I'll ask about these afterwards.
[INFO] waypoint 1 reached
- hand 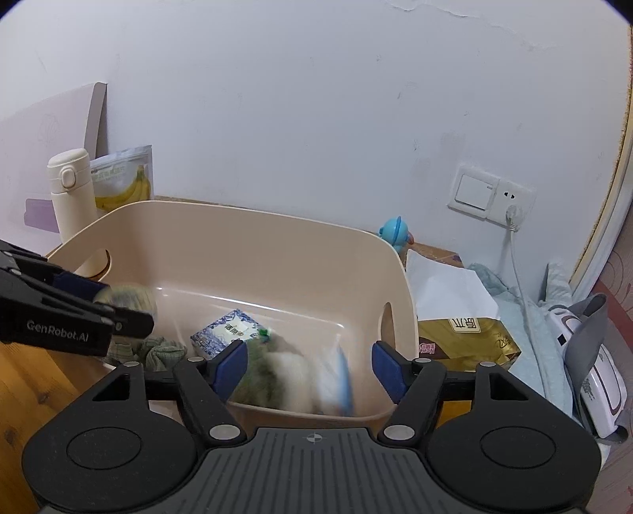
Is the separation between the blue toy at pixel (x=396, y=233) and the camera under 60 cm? yes
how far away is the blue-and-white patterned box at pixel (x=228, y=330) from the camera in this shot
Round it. 28 cm
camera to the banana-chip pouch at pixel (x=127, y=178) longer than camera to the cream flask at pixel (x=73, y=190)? yes
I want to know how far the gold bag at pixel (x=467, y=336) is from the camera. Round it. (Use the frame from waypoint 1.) 25 cm
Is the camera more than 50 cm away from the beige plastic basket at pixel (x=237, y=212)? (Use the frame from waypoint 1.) no
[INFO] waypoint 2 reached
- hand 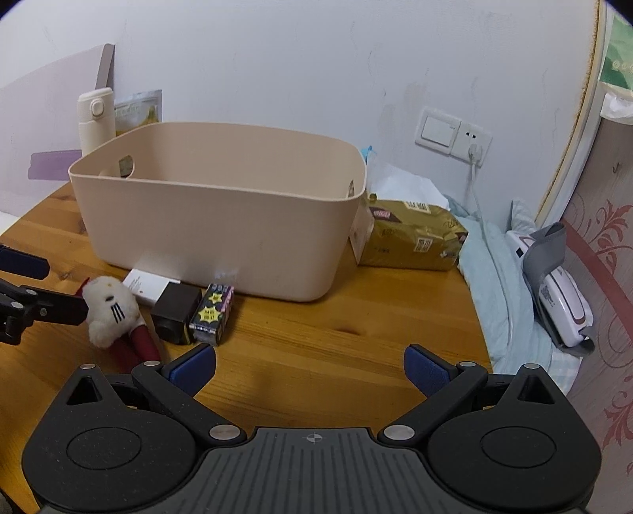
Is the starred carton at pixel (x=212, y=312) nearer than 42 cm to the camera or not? yes
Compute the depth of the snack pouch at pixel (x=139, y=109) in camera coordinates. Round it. 40 cm
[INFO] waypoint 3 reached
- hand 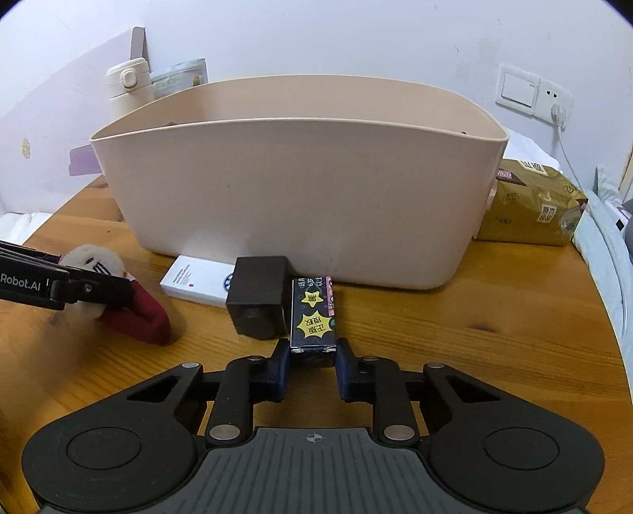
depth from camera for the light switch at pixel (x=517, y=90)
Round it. 37 cm
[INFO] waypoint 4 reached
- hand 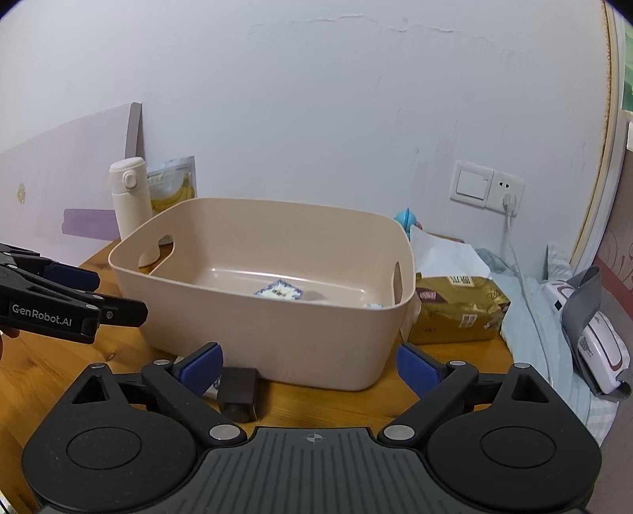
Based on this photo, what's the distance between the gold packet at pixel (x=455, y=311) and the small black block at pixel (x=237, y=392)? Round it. 24 cm
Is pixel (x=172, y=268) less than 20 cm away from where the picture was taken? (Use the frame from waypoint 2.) no
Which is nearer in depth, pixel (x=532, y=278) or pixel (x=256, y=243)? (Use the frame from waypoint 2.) pixel (x=256, y=243)
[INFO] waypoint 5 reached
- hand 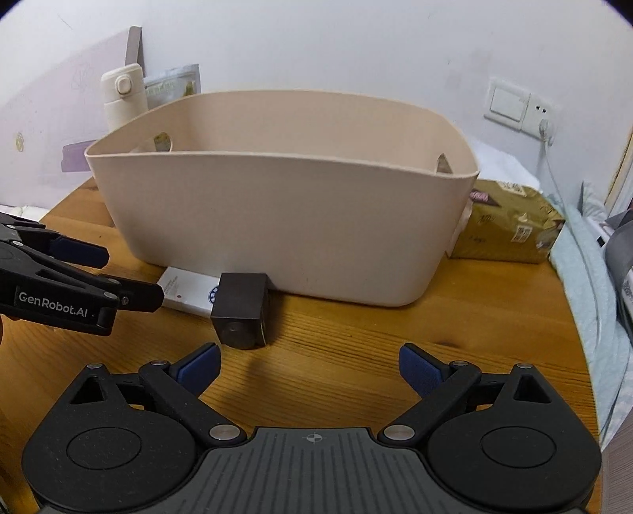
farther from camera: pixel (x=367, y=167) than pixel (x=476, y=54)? no
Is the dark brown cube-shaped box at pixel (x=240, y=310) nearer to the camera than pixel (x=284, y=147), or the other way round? the dark brown cube-shaped box at pixel (x=240, y=310)
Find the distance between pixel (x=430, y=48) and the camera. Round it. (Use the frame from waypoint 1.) 36 cm
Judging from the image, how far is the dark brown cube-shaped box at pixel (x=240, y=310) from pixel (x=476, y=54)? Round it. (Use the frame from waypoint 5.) 58 cm
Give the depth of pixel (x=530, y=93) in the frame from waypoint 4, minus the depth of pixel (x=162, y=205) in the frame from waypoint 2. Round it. 20 cm
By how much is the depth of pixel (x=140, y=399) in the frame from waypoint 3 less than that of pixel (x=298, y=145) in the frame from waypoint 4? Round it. 53 cm
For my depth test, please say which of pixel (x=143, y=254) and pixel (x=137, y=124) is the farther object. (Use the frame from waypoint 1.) pixel (x=137, y=124)
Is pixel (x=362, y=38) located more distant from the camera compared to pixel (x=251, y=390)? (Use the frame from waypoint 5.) yes
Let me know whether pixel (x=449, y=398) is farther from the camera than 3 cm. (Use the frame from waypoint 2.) yes
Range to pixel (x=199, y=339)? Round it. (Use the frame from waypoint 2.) 23 cm
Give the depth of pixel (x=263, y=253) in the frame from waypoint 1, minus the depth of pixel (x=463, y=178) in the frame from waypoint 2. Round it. -30 cm
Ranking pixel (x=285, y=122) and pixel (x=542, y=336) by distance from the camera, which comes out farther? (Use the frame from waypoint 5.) pixel (x=285, y=122)
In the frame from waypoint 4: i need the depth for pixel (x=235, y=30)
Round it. 47 cm
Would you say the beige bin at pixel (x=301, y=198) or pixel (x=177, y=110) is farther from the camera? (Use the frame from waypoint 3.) pixel (x=177, y=110)
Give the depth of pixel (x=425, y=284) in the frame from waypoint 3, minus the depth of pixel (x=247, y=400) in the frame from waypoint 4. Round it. -4 cm
